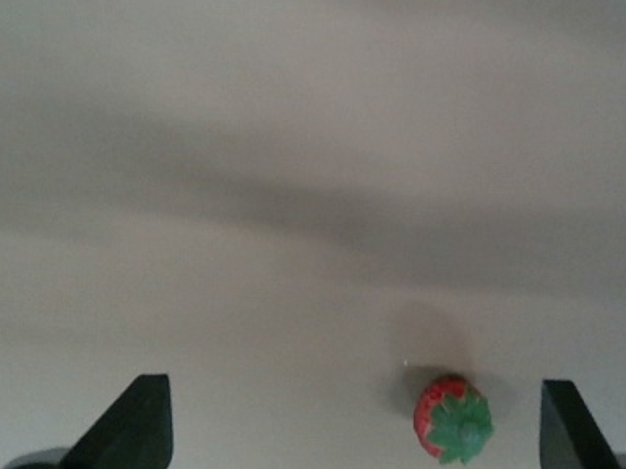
The strawberry has a width of 1.2 inches.
